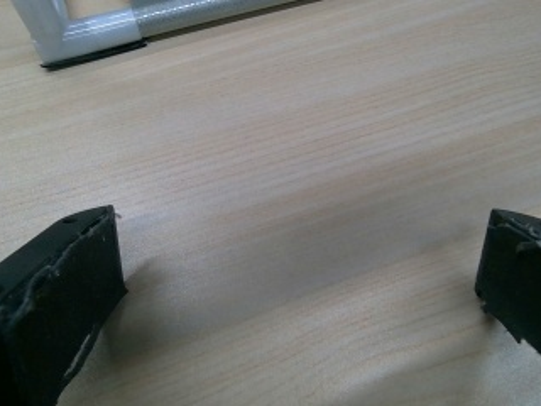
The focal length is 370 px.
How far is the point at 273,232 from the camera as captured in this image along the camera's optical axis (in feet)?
0.351

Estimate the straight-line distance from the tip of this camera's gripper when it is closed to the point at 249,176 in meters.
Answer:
0.022

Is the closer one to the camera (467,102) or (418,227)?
(418,227)

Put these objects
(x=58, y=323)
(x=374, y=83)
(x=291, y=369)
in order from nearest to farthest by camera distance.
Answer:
(x=58, y=323) < (x=291, y=369) < (x=374, y=83)

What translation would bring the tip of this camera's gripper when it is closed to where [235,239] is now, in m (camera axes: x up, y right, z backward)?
(-0.003, -0.018, 0.008)

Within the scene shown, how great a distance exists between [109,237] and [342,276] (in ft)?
0.199

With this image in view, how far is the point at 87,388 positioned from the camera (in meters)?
0.088

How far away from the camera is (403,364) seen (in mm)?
91

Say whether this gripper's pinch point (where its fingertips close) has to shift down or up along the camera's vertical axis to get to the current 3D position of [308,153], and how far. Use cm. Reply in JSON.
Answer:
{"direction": "up", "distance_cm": 2.4}

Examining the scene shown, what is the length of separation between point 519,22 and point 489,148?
0.068 metres

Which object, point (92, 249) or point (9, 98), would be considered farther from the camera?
point (9, 98)

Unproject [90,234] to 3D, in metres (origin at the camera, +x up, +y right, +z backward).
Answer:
(-0.007, -0.038, -0.076)

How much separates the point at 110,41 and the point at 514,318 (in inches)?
5.86

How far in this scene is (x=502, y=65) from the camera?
13.8 cm

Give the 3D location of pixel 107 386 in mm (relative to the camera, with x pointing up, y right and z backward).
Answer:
(-45, -40, -88)

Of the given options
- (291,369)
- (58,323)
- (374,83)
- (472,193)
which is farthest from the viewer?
(374,83)

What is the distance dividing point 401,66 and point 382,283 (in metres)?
0.084

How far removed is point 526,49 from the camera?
142 millimetres

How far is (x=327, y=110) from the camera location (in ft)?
0.418

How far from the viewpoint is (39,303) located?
0.061 metres

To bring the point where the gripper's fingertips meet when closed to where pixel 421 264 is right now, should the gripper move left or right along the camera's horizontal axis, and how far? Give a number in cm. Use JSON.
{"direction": "right", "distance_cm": 3.4}

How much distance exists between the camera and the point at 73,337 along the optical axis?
0.071 m

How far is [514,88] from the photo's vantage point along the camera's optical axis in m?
0.133

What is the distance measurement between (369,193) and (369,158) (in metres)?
0.013

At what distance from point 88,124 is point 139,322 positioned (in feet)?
0.231

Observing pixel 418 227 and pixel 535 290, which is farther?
pixel 418 227

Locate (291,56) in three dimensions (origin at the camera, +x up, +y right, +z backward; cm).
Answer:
(5.6, 0.8, -13.9)
